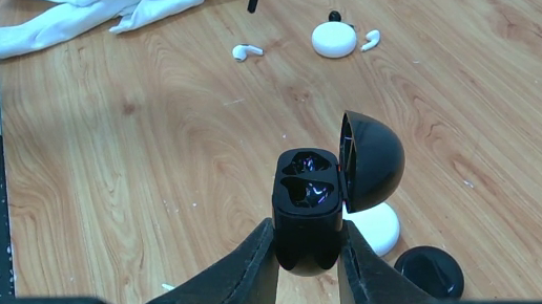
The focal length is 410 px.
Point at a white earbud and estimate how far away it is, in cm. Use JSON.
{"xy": [242, 50], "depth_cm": 44.4}
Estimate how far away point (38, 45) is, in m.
0.457
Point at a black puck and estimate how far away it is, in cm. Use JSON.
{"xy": [426, 265], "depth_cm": 28.4}
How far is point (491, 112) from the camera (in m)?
0.398
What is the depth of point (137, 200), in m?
0.341
